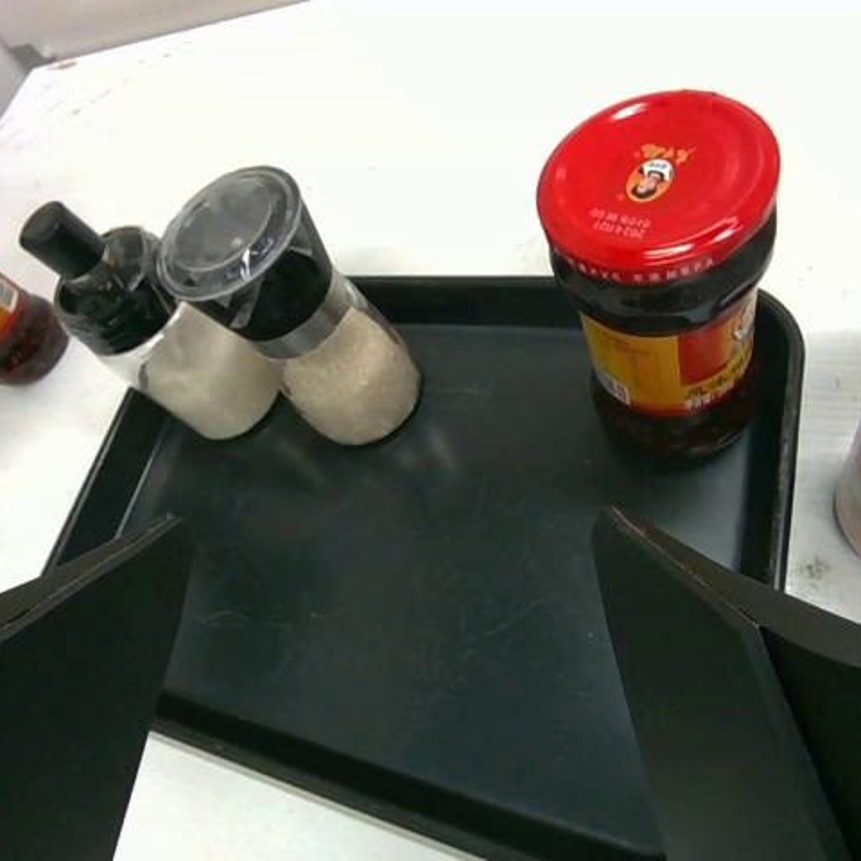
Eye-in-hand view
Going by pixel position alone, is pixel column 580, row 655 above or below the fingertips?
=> In the shot, pixel column 580, row 655 is below the fingertips.
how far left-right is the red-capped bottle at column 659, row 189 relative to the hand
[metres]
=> 0.073 m to the right or so.
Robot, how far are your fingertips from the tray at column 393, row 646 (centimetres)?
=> Around 17.2 cm, I'd say.
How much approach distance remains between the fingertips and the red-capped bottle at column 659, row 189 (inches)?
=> 3.7 in ahead.
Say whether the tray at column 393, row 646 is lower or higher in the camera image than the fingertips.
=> In the camera image, the tray at column 393, row 646 appears lower than the fingertips.
